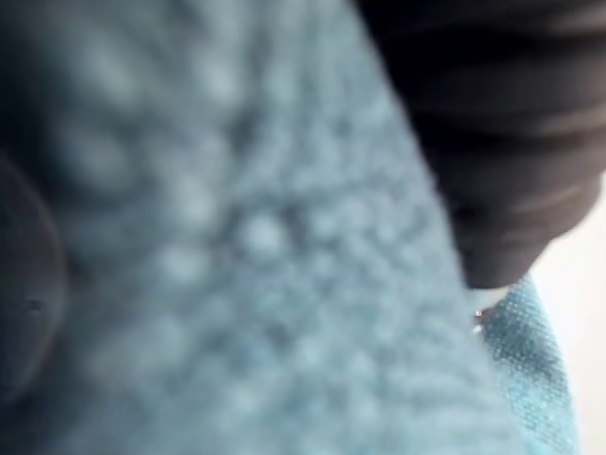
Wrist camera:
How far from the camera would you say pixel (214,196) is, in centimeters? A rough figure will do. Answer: 4 cm
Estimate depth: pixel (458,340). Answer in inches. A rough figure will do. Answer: 2 in
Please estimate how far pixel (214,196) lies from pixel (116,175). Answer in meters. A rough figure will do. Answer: 0.01 m
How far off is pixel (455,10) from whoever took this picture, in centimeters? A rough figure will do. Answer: 7 cm
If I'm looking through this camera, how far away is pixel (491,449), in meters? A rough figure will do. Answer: 0.06 m
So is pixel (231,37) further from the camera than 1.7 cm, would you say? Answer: Yes
